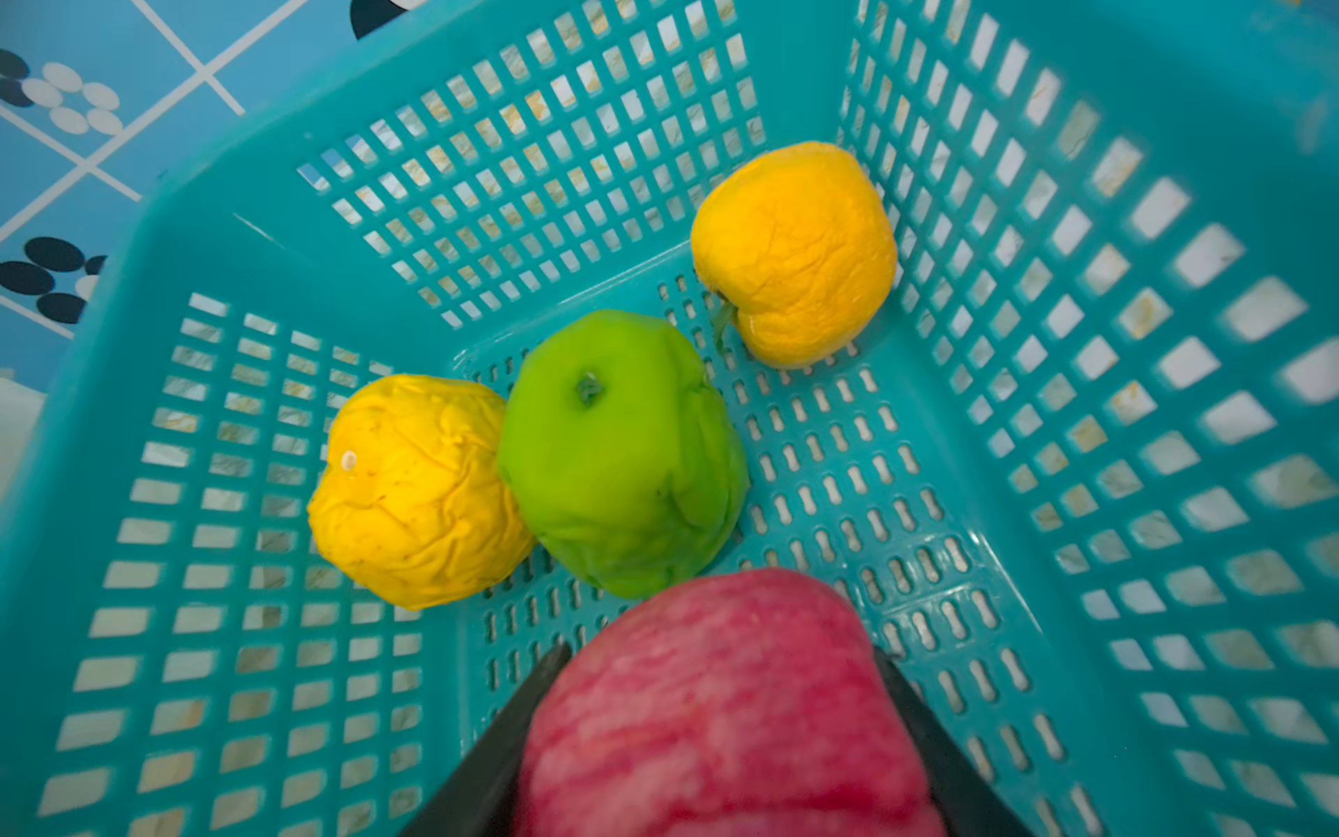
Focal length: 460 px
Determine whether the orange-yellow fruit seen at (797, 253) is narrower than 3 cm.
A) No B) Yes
A
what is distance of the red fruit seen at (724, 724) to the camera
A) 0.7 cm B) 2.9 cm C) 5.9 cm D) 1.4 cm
C
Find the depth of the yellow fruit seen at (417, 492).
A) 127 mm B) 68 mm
A
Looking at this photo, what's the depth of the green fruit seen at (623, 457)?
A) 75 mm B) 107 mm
B
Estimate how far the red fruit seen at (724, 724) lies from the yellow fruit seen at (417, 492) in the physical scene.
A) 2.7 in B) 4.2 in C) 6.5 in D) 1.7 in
B
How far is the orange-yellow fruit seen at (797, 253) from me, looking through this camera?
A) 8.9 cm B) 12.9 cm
B
